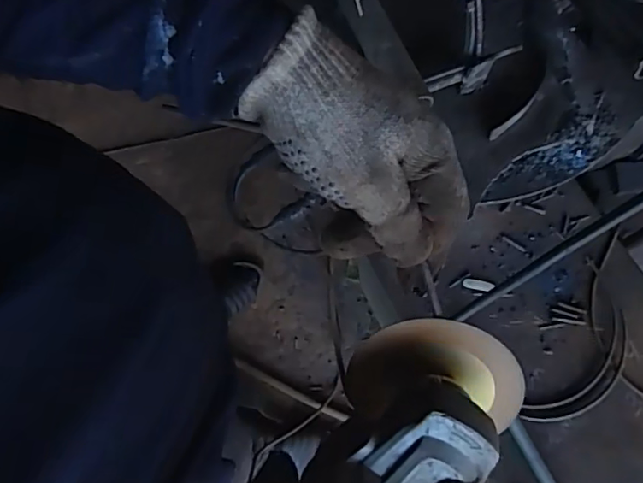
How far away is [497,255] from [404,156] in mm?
541

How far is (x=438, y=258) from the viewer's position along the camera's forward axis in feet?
0.97

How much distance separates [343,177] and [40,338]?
0.14 metres

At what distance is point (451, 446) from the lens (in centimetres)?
26.9

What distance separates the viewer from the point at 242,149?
4.409ft

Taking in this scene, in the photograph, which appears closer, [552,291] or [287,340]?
[552,291]

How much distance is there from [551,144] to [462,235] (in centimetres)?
31.5

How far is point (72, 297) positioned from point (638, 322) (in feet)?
2.32

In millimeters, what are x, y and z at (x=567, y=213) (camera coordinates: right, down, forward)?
(350, -42, 775)

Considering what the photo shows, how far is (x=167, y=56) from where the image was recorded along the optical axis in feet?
0.87

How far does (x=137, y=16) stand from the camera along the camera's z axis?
259mm

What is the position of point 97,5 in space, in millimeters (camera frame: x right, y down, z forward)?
(-105, -112, 258)

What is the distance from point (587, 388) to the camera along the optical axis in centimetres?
69.8

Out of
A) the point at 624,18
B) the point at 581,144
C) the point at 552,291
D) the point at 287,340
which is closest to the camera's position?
the point at 581,144

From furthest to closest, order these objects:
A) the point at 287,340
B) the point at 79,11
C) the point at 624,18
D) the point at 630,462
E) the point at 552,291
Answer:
1. the point at 287,340
2. the point at 552,291
3. the point at 630,462
4. the point at 624,18
5. the point at 79,11

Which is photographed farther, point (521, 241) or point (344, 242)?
point (521, 241)

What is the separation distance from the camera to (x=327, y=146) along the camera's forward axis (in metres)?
0.25

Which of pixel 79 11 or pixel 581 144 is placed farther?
pixel 581 144

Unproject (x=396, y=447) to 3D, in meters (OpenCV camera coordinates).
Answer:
(0.036, 0.097, 0.272)

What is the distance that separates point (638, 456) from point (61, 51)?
0.73 m

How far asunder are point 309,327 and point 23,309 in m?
1.04

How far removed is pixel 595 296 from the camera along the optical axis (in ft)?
2.42

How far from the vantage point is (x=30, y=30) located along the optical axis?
0.27 metres
